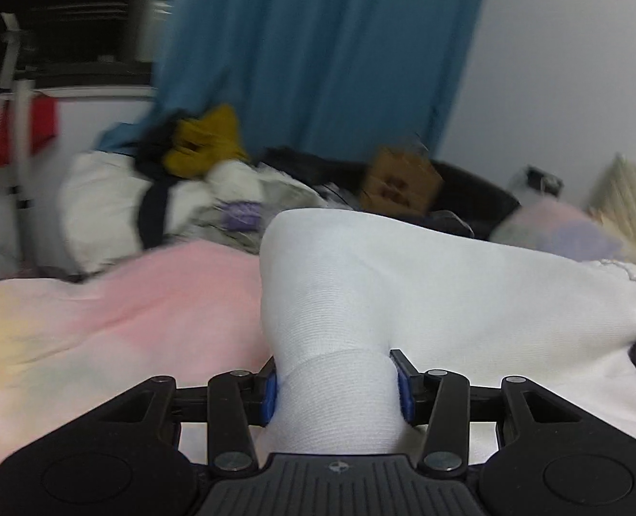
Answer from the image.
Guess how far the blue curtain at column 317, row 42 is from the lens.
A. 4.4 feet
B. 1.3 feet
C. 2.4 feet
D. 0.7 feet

A.

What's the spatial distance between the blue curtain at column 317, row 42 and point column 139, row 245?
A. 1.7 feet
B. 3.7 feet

B.

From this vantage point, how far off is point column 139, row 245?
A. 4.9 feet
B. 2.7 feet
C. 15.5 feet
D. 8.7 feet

B.

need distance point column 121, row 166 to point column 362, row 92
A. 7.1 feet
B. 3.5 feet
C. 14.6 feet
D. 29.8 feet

B.

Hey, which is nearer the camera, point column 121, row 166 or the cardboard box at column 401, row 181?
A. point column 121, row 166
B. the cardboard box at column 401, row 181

A.

